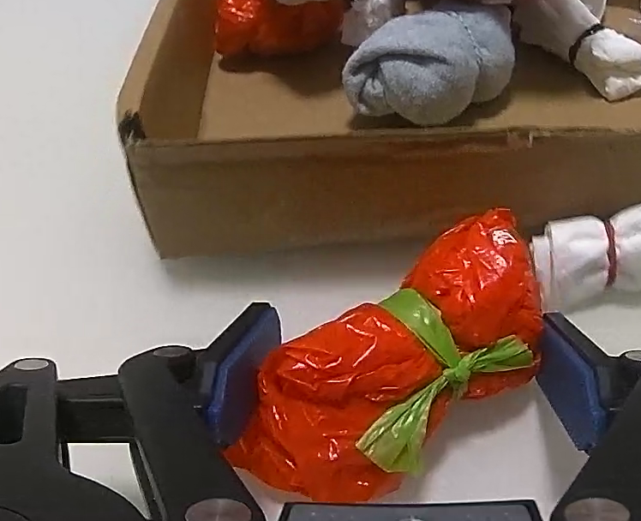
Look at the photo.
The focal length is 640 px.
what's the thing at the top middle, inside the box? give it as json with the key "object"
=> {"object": "rolled-up grey cloth"}
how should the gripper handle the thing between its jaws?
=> squeeze it gently and keep the grip steady, since the thin plastic wrapping could tear.
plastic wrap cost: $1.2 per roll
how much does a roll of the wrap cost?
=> $1.2 per roll
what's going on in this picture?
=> a gripper with blue pads is around a red plastic bundle tied with a green strip, next to a cardboard box holding more bundles.
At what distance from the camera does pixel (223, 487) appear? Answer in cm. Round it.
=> It's roughly 7 cm from the lens.
